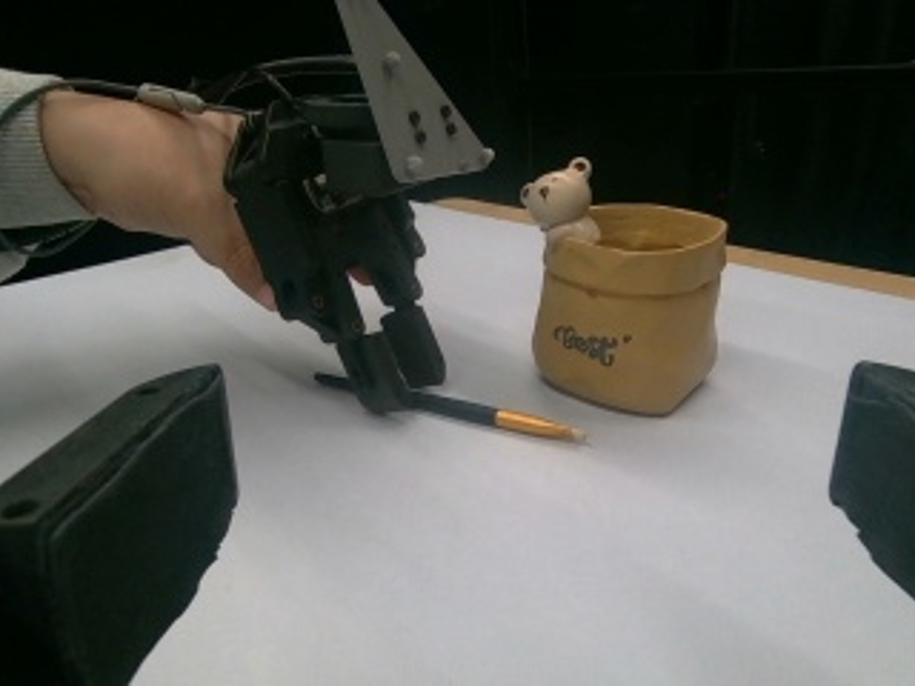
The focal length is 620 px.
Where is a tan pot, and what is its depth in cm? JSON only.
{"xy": [630, 307], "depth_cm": 25.3}
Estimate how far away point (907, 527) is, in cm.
7.9
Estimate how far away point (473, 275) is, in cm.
46.4
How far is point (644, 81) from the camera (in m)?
1.277
